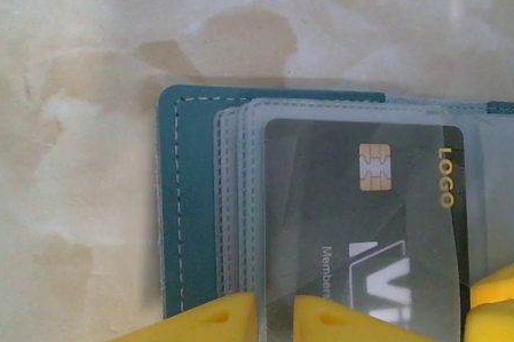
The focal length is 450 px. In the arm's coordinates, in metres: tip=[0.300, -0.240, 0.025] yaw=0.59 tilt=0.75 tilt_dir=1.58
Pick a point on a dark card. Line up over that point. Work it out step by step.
Dark card: at (370, 241)
Going straight down, the gripper lands at: (269, 315)
Error right in the picture ~ 0.024 m
Error up in the picture ~ 0.015 m
Picture right, in the arm's axes = (cos(yaw), sin(yaw)) = (cos(0.59), sin(0.59)) = (0.831, 0.556)
Picture up, in the arm's axes = (-sin(yaw), cos(yaw)) = (-0.556, 0.831)
Move = error right * picture right + error up * picture up = 0.024 * (0.831, 0.556) + 0.015 * (-0.556, 0.831) = (0.012, 0.026) m
New position = tip + move = (0.300, -0.240) + (0.012, 0.026) = (0.312, -0.214) m
Distance to move = sqrt(0.012**2 + 0.026**2) = 0.029 m
Lined up before the move (within 0.02 m)? 0.029 >= 0.02, so no
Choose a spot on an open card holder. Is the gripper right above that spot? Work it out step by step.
Open card holder: at (187, 207)
Going straight down, the gripper lands at: (269, 315)
Error right in the picture ~ -0.018 m
Error up in the picture ~ 0.023 m
Picture right, in the arm's axes = (cos(yaw), sin(yaw)) = (cos(0.59), sin(0.59)) = (0.831, 0.556)
Picture up, in the arm's axes = (-sin(yaw), cos(yaw)) = (-0.556, 0.831)
Move = error right * picture right + error up * picture up = -0.018 * (0.831, 0.556) + 0.023 * (-0.556, 0.831) = (-0.028, 0.009) m
New position = tip + move = (0.300, -0.240) + (-0.028, 0.009) = (0.272, -0.231) m
Distance to move = sqrt((-0.028)**2 + 0.009**2) = 0.029 m
Lined up (within 0.02 m)? 0.029 >= 0.02, so no
